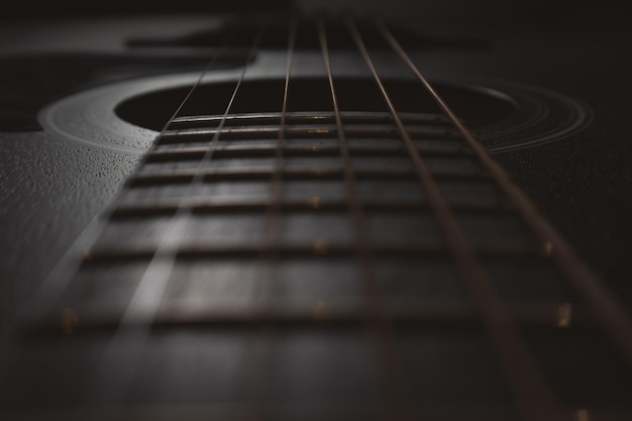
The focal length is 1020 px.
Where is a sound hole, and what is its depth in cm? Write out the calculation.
Location: (315, 100)
Opposite edges: (115, 109), (509, 100)
Apparent size = √((509 - 115)² + (109 - 100)²) = 394 px
True size ≈ 11.1 cm
Depth = focal length × true size / apparent size = 1020 × 11.1 / 394 = 28.7 cm
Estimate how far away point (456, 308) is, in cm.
13.1
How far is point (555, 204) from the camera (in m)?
0.17
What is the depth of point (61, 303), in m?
0.13
